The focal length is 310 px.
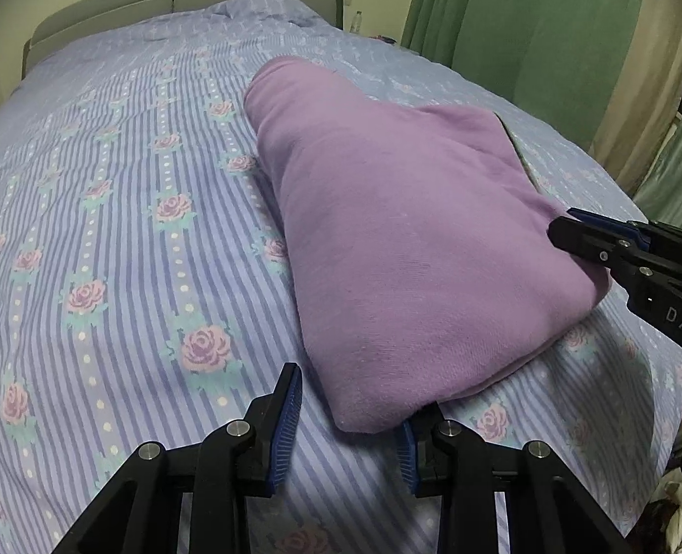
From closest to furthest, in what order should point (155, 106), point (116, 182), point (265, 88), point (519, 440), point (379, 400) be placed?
1. point (379, 400)
2. point (519, 440)
3. point (116, 182)
4. point (265, 88)
5. point (155, 106)

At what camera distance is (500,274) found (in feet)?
0.351

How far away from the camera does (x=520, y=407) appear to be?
0.116m

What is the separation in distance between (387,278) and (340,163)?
0.057 metres

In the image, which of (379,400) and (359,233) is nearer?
(379,400)

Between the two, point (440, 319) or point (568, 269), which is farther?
point (568, 269)

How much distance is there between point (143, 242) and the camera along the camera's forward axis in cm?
11.9

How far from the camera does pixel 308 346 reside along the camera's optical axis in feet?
0.359

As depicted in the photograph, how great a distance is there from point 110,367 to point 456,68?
186.3 centimetres

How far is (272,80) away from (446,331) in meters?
0.189

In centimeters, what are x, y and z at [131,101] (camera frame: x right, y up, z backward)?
(-21.7, 18.7, -22.1)

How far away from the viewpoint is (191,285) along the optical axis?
0.379 ft

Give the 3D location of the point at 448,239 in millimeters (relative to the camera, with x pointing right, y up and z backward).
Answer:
(40, 14, -108)

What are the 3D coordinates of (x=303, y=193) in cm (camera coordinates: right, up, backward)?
(-1.6, 3.7, -13.0)

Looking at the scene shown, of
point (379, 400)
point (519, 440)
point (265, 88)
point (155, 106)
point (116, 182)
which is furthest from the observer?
point (155, 106)

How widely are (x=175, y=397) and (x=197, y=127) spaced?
0.644ft

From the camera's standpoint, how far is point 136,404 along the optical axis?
8.4 cm

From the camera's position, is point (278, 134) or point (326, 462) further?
point (278, 134)

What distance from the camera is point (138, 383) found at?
0.290ft

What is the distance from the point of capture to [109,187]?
0.136m

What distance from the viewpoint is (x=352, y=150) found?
0.418 ft

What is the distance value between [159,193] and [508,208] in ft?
0.608

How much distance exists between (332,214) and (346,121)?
0.190 feet
